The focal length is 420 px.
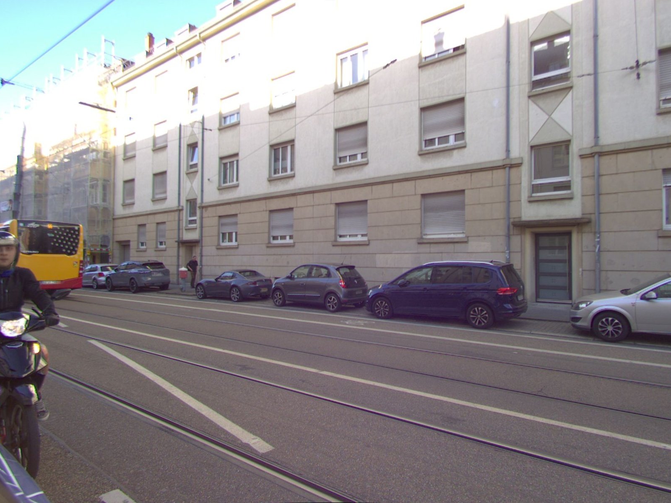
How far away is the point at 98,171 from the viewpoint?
3096 centimetres

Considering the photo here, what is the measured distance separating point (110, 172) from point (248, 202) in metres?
15.6

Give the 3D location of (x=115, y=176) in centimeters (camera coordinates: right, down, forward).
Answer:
(-1639, -543, 3110)

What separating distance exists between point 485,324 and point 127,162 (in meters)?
28.3

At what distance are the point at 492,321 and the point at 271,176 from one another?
45.5ft

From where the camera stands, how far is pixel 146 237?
28111 mm

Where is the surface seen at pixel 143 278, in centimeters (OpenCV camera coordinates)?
(-968, 131, 2104)

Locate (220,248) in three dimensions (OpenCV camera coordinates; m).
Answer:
(-6.32, -0.15, 22.97)

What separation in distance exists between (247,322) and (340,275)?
406 cm

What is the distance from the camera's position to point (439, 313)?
1094cm

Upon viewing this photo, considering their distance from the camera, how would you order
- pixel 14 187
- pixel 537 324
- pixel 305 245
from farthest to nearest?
1. pixel 14 187
2. pixel 305 245
3. pixel 537 324

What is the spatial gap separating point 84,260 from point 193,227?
8681mm

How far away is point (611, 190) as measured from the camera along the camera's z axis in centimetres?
1203

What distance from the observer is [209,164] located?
23908 millimetres

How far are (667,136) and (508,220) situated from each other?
4.50 meters

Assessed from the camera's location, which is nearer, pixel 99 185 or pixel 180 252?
pixel 180 252

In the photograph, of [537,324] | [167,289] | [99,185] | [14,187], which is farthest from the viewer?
[14,187]

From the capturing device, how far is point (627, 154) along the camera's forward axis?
465 inches

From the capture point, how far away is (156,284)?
843 inches

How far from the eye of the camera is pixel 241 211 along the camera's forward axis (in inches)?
870

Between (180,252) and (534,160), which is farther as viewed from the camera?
(180,252)

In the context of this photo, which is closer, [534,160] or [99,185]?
[534,160]

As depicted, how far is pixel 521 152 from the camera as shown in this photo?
44.6 feet
